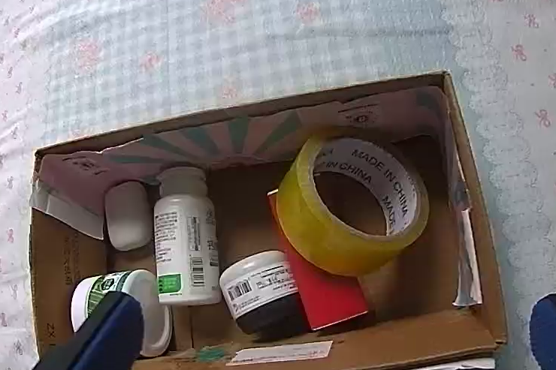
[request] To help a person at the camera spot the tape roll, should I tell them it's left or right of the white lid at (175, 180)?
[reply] right
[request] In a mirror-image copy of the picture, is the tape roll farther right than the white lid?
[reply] no
